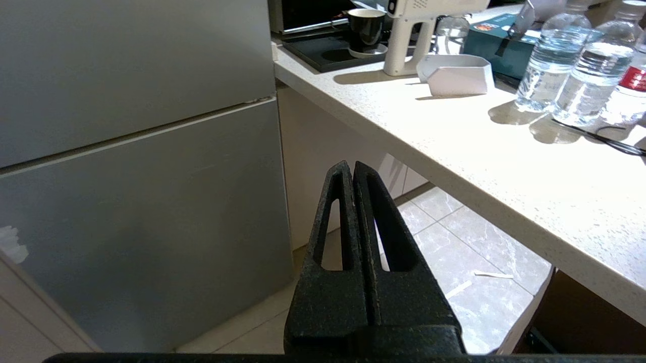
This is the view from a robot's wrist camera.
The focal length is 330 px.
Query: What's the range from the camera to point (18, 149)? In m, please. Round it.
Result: 0.61
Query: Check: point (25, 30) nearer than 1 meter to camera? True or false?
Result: true
